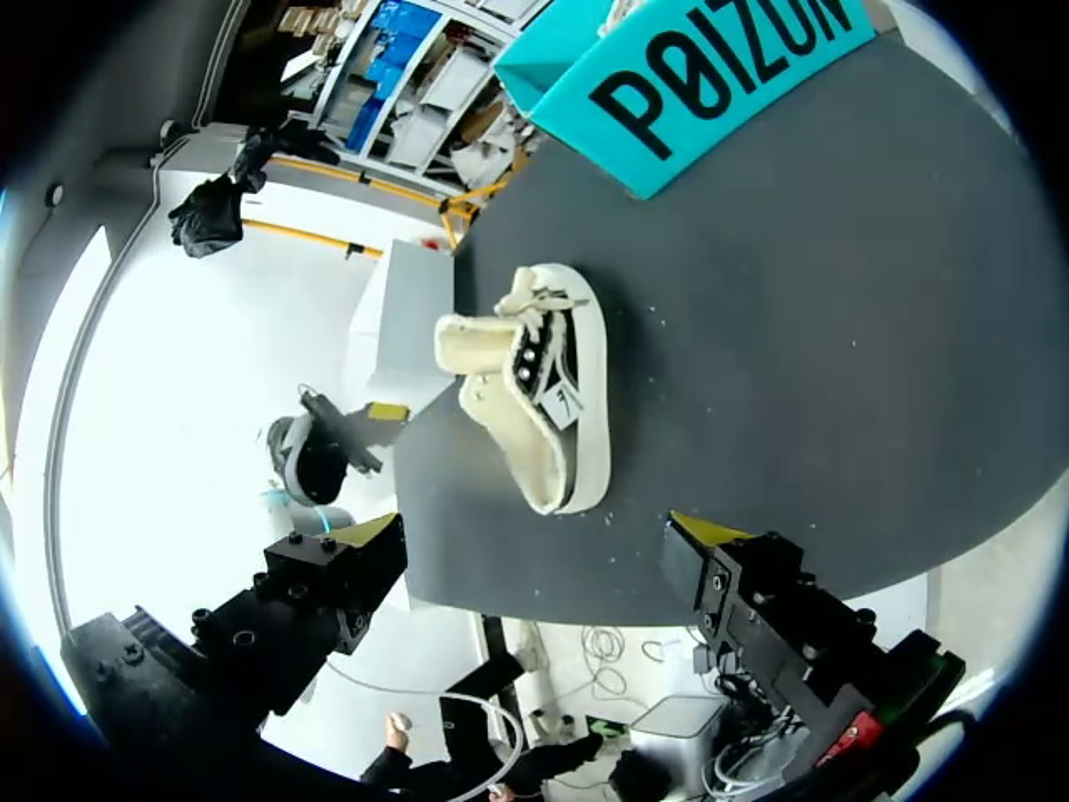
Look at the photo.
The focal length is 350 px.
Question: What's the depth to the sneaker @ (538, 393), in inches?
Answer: 11.6 inches

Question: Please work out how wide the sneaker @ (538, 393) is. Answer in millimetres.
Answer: 134 millimetres

